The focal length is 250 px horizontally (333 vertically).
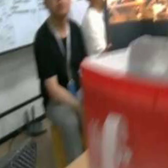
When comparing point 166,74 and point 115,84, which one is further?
point 166,74

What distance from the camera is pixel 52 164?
2.379 metres

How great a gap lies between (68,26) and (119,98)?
1.673 m

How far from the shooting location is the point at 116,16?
1.461m

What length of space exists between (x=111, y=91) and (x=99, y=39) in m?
1.695

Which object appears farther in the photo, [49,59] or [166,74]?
[49,59]

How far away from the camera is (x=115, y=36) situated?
147.3 centimetres

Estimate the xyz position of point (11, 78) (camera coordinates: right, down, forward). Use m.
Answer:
(-0.783, -0.036, 2.847)

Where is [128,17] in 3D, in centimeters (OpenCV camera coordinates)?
(26.5, -29.4, 146.3)

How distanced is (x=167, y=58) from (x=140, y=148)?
22.2 centimetres

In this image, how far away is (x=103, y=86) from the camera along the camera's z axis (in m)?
0.318

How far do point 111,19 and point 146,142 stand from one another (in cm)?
122.2

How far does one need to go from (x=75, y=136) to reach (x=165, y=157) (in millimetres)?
1573

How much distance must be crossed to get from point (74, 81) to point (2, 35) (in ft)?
3.067

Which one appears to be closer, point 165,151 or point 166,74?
point 165,151

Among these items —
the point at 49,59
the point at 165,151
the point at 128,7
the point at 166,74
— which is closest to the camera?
the point at 165,151

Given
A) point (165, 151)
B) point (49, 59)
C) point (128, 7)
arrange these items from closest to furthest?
point (165, 151)
point (128, 7)
point (49, 59)

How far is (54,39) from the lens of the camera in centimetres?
185.3

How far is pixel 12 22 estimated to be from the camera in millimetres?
2547

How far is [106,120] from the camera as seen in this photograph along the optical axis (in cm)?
32.5

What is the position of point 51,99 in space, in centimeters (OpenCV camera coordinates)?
(-23.6, 9.2, 186.3)

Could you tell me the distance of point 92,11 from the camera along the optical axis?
2.030m

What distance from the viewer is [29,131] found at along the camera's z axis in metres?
2.938
